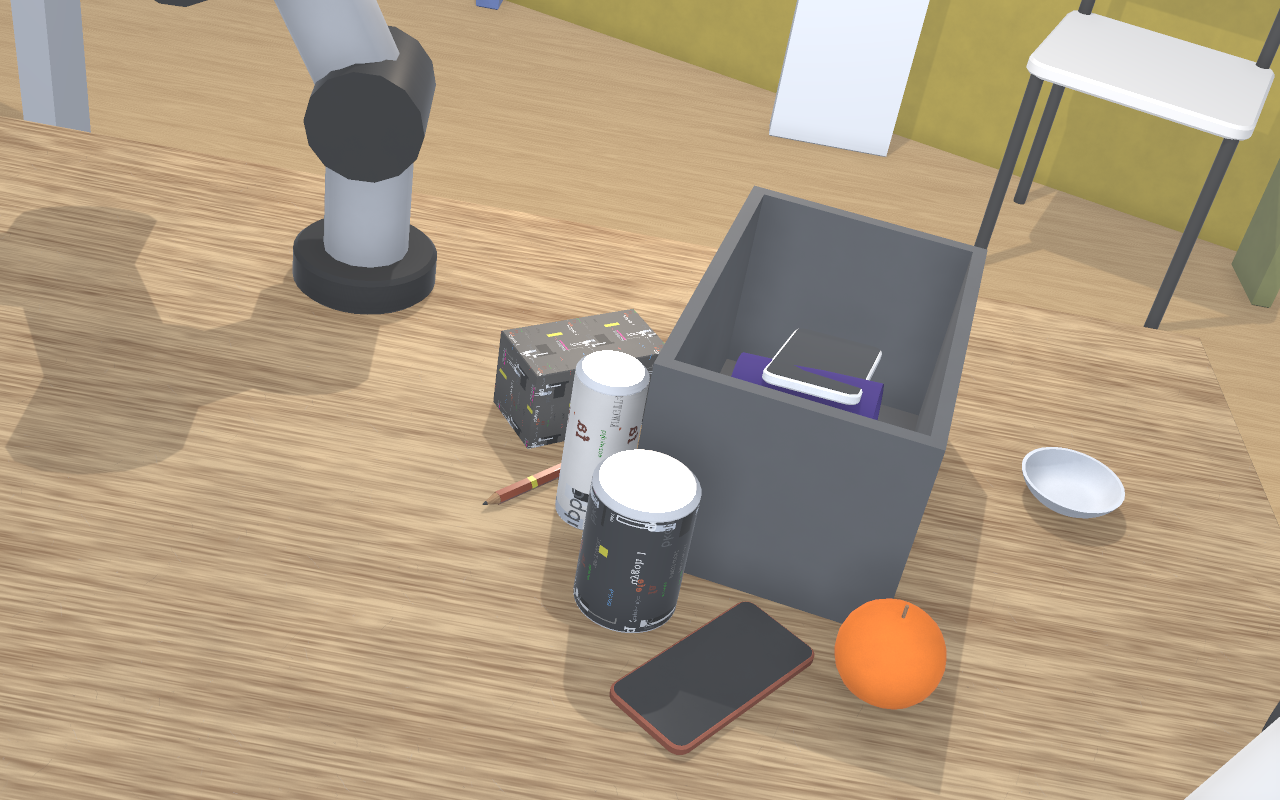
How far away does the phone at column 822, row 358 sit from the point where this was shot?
About 111.2 centimeters.
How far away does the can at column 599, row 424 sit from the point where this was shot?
About 99.1 centimeters.
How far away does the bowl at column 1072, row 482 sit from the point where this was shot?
About 119.2 centimeters.
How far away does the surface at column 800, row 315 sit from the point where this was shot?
About 122.4 centimeters.
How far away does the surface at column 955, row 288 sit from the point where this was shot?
About 116.7 centimeters.
